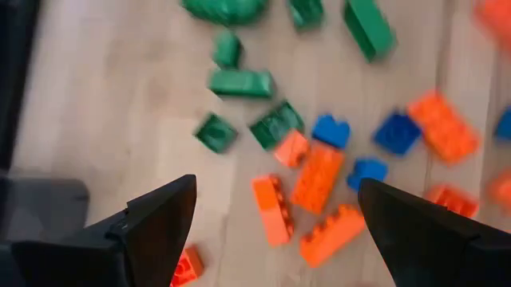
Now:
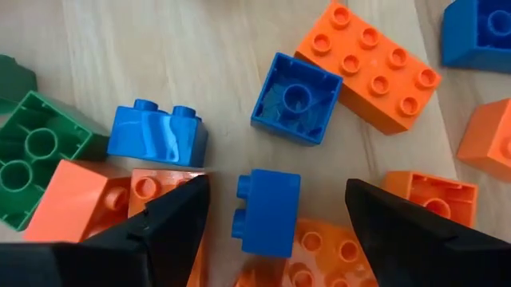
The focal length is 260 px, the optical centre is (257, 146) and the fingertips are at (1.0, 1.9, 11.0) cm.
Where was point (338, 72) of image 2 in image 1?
[426, 126]
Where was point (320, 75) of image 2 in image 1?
[413, 126]
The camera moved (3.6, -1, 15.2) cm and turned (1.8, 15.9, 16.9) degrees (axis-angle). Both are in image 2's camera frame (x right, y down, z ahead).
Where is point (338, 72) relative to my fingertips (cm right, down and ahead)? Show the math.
In image 1: (426, 126)
Lens distortion: small
Corrected for the turn = (426, 126) rotated by (-1.8, -15.9, -16.9) degrees = (328, 103)
Disparity in y = 103 - 72 = 31 px
Pixels from centre = 103 - 146 = -43 px
Depth = (focal length × move down - pixels from centre × move ahead) / disparity = (260 × (-1) - (-43) × 15.2) / 31 = (-260 - (-653.6)) / 31 = 393.6 / 31 = 12.7 cm
Right of the camera = (x - centre x) × depth / focal length = (338 - 257) × 12.7 / 260 = 4.0 cm
Down from the camera = (y - centre y) × depth / focal length = (72 - 146) × 12.7 / 260 = -3.6 cm
Offset = (right, down, depth) - fingertips = (4.0, -3.6, 12.7) - (1.0, 1.9, 11.0) = (3.0, -5.5, 1.7) cm
Would the fingertips close on that exact spot? no
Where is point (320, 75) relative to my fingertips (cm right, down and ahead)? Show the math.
In image 1: (413, 126)
Lens distortion: small
Corrected for the turn = (413, 126) rotated by (-1.8, -15.9, -16.9) degrees = (318, 106)
Disparity in y = 106 - 75 = 31 px
Pixels from centre = 106 - 146 = -40 px
Depth = (focal length × move down - pixels from centre × move ahead) / disparity = (260 × (-1) - (-40) × 15.2) / 31 = (-260 - (-608)) / 31 = 348 / 31 = 11.2 cm
Right of the camera = (x - centre x) × depth / focal length = (320 - 257) × 11.2 / 260 = 2.7 cm
Down from the camera = (y - centre y) × depth / focal length = (75 - 146) × 11.2 / 260 = -3.1 cm
Offset = (right, down, depth) - fingertips = (2.7, -3.1, 11.2) - (1.0, 1.9, 11.0) = (1.7, -5.0, 0.2) cm
Would the fingertips close on that exact spot? no
